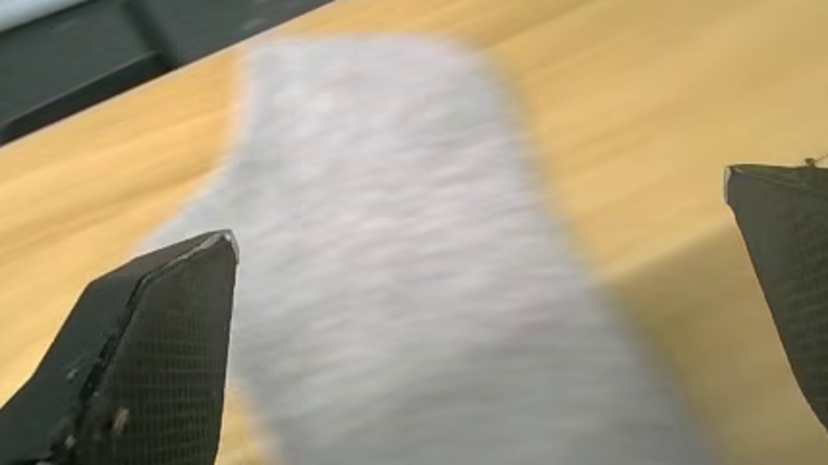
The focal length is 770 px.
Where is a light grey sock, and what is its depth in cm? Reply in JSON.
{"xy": [456, 400], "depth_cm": 15.7}
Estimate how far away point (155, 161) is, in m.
0.198
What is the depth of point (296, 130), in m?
0.193
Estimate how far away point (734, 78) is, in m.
0.193
